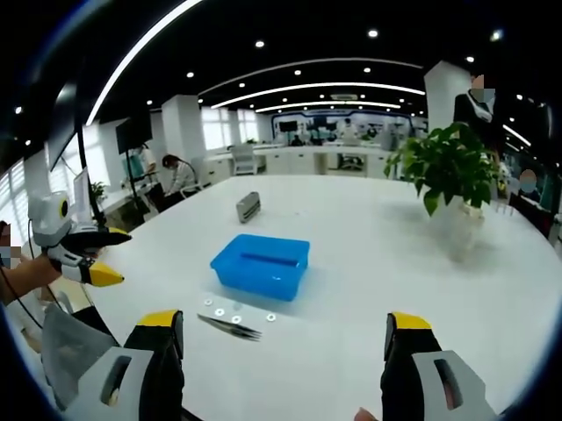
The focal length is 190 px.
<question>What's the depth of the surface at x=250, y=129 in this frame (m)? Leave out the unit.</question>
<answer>5.58</answer>
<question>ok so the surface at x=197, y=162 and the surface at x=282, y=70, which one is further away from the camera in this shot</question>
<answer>surface at x=282, y=70</answer>
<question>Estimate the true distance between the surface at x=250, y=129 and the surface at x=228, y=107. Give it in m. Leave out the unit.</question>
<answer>1.12</answer>
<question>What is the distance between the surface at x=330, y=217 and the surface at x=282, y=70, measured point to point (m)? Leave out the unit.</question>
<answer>4.21</answer>
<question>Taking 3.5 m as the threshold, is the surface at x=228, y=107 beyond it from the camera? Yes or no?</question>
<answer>yes</answer>
